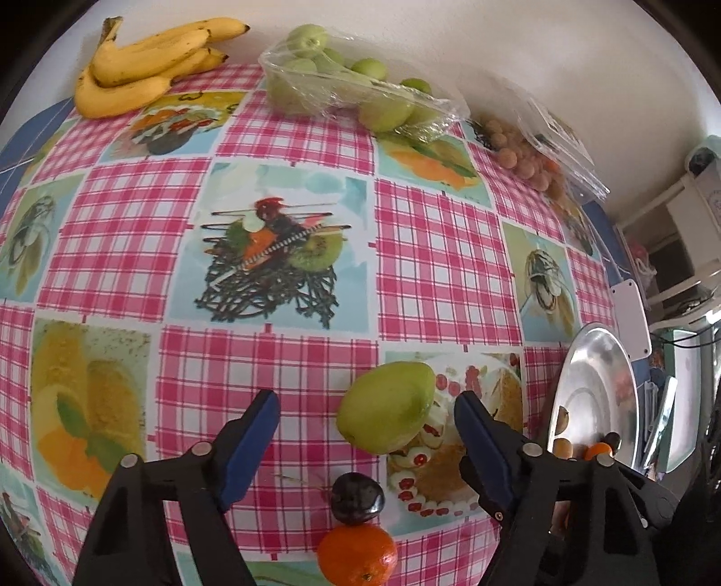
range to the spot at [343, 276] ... 6.5 inches
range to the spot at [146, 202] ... 5.3 inches
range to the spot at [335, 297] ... 6.3 inches
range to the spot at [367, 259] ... 6.8 inches
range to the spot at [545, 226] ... 10.3 inches
